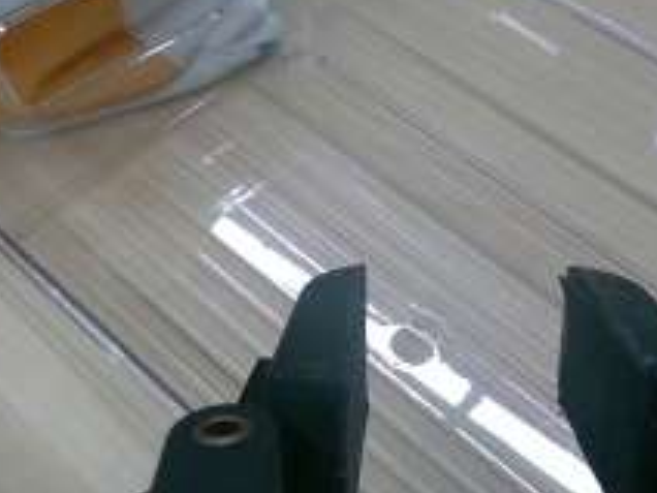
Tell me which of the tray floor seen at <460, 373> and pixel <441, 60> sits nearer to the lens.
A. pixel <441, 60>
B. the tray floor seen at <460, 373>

B. the tray floor seen at <460, 373>

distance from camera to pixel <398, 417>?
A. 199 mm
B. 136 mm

A. 199 mm

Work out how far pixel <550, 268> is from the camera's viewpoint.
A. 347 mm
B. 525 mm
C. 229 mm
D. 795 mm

C. 229 mm

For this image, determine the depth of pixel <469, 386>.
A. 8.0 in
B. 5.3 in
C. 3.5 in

A. 8.0 in

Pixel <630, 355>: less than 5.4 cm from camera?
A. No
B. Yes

A. No

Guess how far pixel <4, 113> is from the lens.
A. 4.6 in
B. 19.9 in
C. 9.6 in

C. 9.6 in

